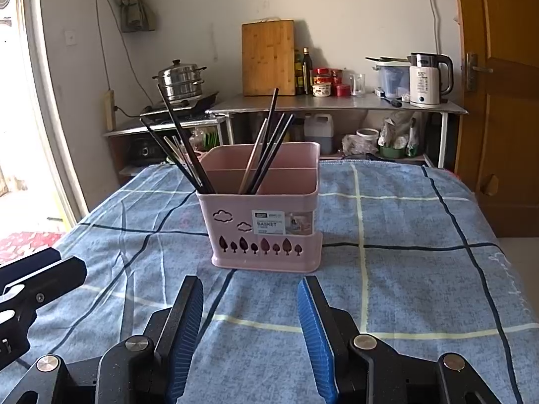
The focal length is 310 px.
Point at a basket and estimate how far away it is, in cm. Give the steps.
Pixel: (265, 217)
Edges: (201, 210), (315, 207)
Size in pixels = sqrt((315 - 201)^2 + (210 - 207)^2) = 114 px
Real size ≈ 13.8 cm
Depth = focal length * real size / size in pixels = 310 * 13.8 / 114 = 37.5 cm
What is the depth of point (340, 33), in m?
1.426
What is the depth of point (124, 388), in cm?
6.1
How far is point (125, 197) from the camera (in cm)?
65.2
